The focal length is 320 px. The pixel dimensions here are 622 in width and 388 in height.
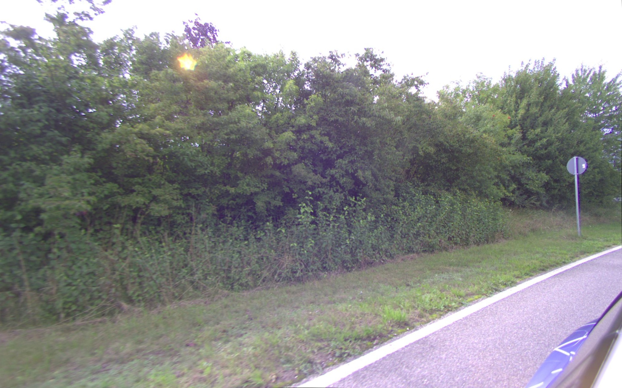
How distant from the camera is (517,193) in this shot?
15.6m

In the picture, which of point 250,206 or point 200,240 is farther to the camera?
point 250,206

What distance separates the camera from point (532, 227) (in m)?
12.3

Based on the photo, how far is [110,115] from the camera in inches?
220

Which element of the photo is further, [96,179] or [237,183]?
[237,183]

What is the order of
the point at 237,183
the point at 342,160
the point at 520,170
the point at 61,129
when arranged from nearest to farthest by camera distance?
the point at 61,129, the point at 237,183, the point at 342,160, the point at 520,170

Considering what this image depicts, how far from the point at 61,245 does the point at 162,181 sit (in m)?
1.74

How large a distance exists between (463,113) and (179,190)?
11864 mm

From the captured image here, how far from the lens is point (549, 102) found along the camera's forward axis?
1661 cm

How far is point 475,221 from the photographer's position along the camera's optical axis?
32.8 feet

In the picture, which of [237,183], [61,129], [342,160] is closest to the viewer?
[61,129]

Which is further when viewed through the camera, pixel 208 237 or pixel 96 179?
pixel 208 237

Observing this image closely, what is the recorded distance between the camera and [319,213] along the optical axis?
294 inches

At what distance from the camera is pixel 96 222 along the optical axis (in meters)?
5.32

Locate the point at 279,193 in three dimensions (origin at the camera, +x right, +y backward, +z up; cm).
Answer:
(-65, -770, -7)

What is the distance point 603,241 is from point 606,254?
2.39m

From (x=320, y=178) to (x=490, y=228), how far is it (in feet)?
19.9

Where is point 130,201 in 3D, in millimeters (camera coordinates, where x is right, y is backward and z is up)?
(-2812, -5131, -175)

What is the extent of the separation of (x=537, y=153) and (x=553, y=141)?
95cm

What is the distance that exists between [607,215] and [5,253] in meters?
25.5

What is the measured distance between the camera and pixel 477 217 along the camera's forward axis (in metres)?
9.95

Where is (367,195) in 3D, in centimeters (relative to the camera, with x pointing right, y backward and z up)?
(155, -821, -12)

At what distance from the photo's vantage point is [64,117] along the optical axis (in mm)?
4909
